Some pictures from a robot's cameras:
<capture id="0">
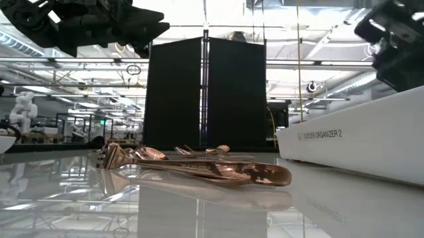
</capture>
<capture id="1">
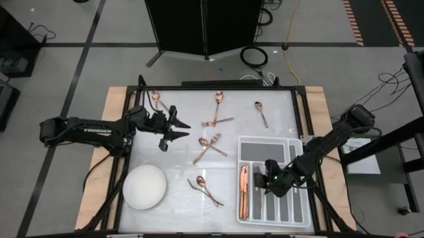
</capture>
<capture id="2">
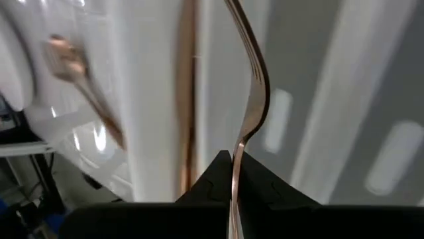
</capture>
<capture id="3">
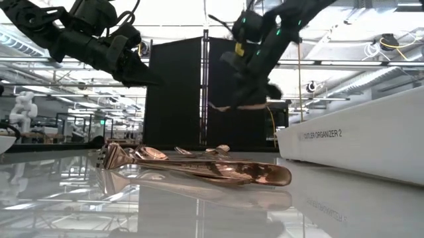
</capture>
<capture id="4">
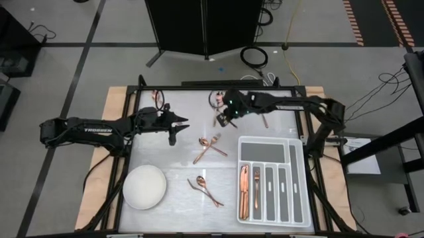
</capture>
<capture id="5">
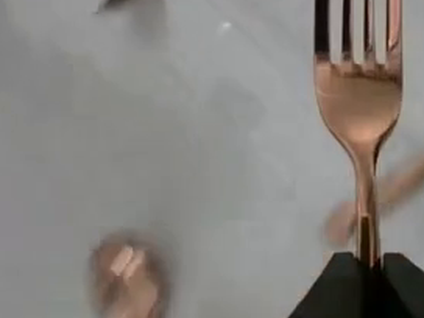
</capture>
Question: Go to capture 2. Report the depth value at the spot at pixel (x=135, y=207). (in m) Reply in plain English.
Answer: That's 0.034 metres.

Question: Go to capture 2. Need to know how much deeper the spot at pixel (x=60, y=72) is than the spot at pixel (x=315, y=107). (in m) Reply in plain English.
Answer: I'd say 0.158 metres.

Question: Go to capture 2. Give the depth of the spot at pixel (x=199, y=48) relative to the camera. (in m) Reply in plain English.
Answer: Its depth is about 0.152 metres.

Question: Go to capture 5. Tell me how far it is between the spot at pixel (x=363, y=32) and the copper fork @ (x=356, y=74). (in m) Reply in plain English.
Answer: Best guess: 0.010 metres.

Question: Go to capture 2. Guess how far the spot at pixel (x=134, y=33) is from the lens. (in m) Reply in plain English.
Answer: Roughly 0.129 metres from the viewpoint.

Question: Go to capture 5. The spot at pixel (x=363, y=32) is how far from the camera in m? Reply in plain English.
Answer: Estimated at 0.108 metres.

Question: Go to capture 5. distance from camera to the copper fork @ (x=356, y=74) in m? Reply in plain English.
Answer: Its depth is about 0.108 metres.

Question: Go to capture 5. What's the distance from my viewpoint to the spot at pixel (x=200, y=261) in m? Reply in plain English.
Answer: 0.243 metres or so.

